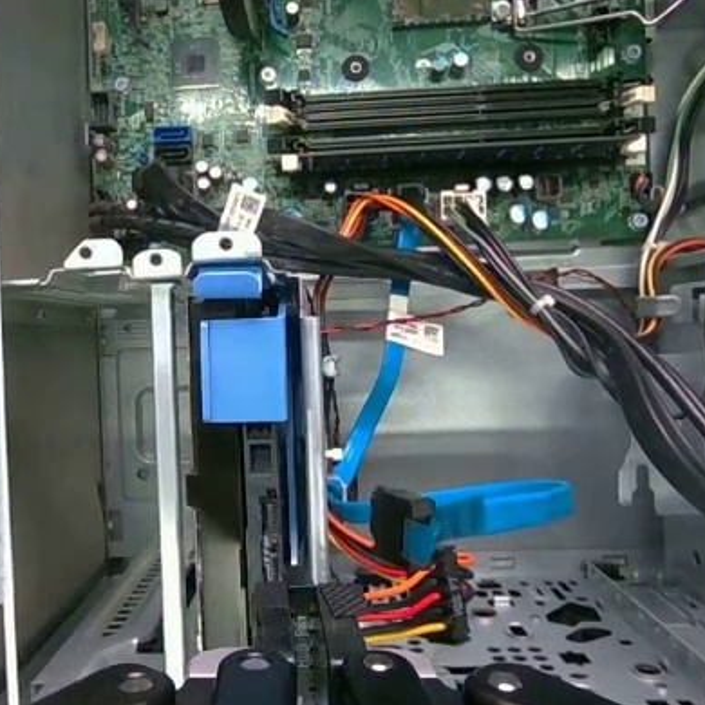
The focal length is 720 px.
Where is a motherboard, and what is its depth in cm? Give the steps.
Location: (311, 53)
Edge pixels: (91, 71), (648, 71)
Apparent size = 648 − 91 = 557 px
Real size ≈ 24.3 cm
Distance from the camera = focal length × real size ÷ apparent size = 720 × 24.3 ÷ 557 = 31.4 cm
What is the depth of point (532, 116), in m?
0.30
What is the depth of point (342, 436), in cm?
33.6
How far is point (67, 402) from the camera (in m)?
0.29
